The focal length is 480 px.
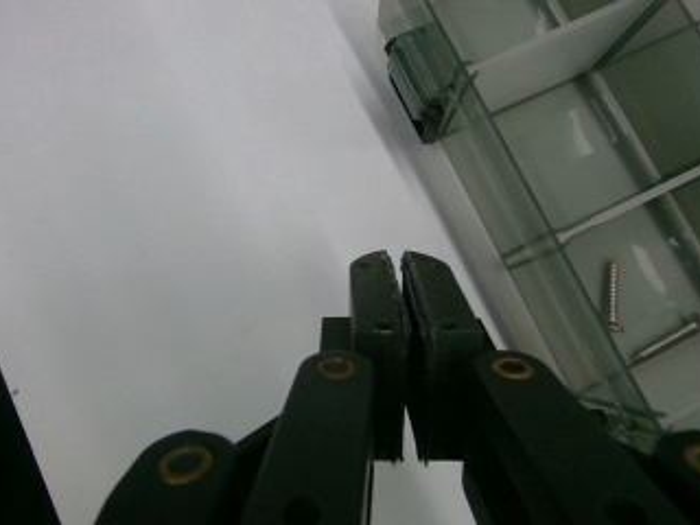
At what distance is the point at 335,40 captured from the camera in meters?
0.166

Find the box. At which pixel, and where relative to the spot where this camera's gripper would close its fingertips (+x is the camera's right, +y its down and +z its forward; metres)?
[657,165], offset (0.093, -0.039, 0.045)

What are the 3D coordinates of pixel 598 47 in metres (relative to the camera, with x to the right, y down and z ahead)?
(0.076, -0.066, 0.144)

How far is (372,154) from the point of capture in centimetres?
16.0

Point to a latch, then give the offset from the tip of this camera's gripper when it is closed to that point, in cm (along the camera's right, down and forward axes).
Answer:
[416,84], offset (0.9, -5.6, 2.0)

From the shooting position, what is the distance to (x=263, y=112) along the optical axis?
16.2cm

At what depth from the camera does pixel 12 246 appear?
0.503 ft

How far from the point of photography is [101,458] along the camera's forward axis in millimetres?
144

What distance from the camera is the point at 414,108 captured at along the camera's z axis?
0.449ft

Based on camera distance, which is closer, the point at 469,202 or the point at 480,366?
the point at 480,366

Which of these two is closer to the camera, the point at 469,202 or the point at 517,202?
the point at 517,202

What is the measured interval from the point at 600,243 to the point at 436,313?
0.105 meters

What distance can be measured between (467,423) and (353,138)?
0.364 ft

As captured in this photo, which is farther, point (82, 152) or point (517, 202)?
point (82, 152)

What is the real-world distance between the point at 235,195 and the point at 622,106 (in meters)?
0.134

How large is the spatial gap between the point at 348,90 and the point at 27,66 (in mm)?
111

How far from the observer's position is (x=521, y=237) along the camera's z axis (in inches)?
4.95

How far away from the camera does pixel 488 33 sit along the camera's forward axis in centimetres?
16.6

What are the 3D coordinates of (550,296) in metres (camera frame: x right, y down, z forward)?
(0.053, 0.009, 0.126)
